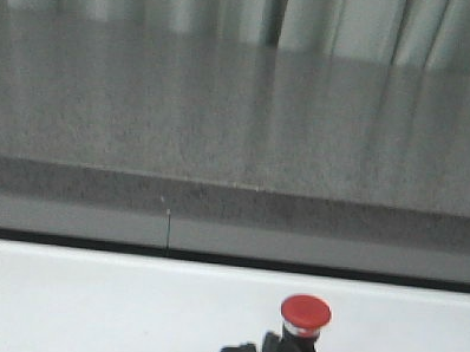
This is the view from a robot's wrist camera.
> Find the distance between the red button and the camera. In cm, please.
Around 43.4 cm
> In the real world, how wide is the red button? In cm, please.
Around 3.7 cm
